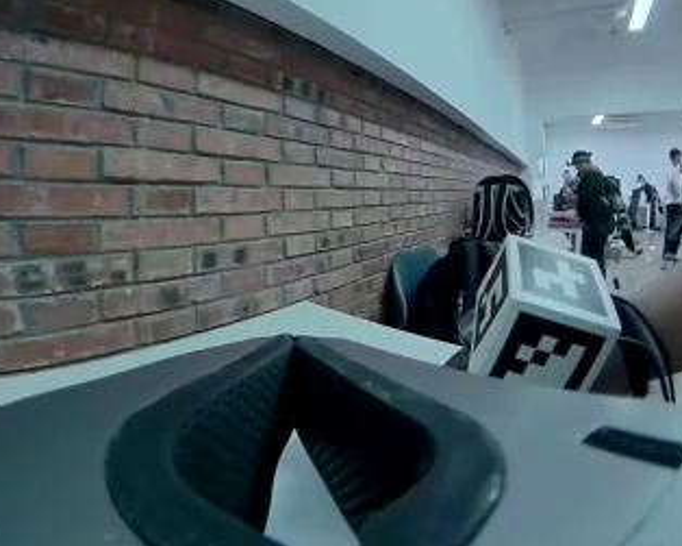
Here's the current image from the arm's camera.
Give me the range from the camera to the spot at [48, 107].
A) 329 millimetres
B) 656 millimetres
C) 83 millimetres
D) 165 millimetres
A
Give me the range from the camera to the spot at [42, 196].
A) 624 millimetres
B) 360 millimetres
B
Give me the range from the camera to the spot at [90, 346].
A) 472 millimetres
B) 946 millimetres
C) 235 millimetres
A
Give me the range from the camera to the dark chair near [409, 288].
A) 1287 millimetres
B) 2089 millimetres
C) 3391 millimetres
A
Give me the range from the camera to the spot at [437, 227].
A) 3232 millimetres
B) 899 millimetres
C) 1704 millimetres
C
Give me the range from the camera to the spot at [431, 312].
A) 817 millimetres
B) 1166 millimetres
B
